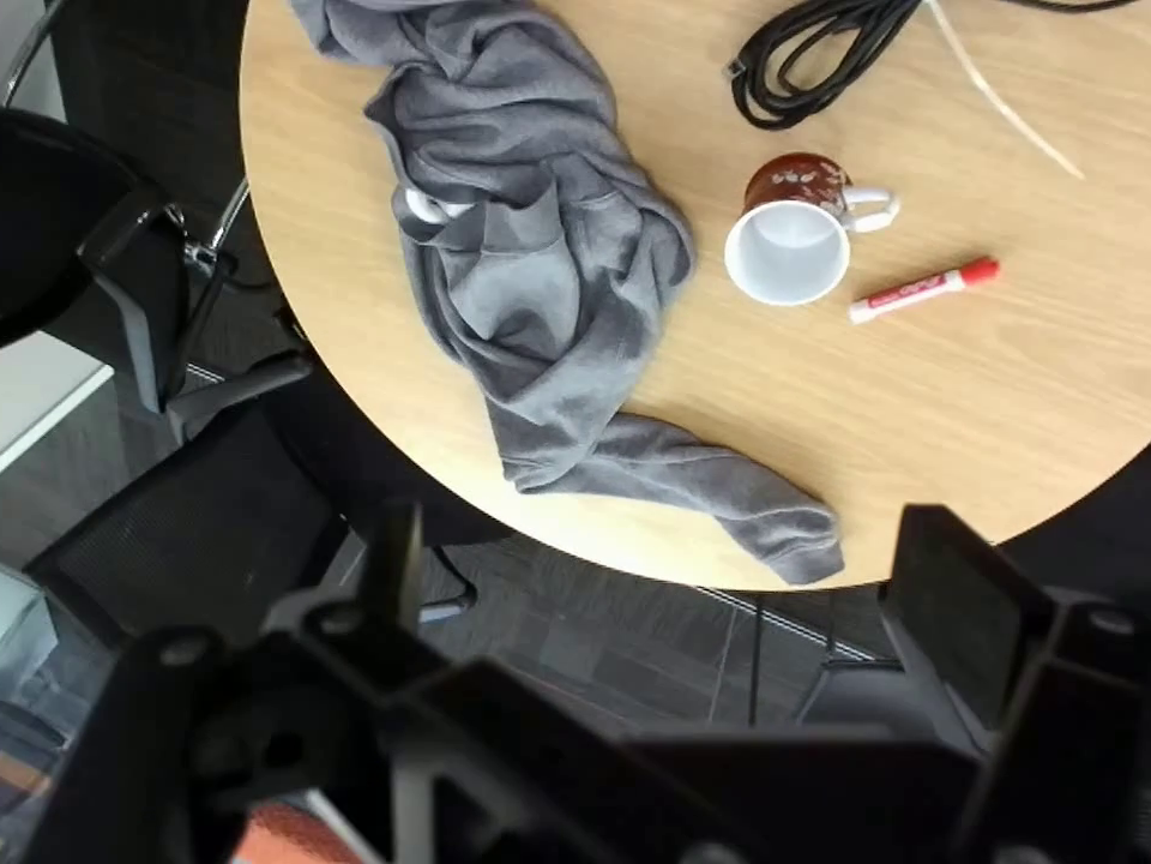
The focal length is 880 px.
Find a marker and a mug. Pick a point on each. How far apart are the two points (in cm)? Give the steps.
Marker: at (980, 271), depth ≈ 73.2 cm
Mug: at (788, 238), depth ≈ 76.3 cm
Offset in the image plane ≈ 15.3 cm
Depth offset = 76.3 - 73.2 = 3.1 cm
Total distance = √(offset in the image plane² + depth offset²) = √(15.3² + 3.1²) = 15.6 cm
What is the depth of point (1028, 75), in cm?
64.0
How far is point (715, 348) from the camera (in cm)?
88.1
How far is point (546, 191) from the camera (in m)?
0.72
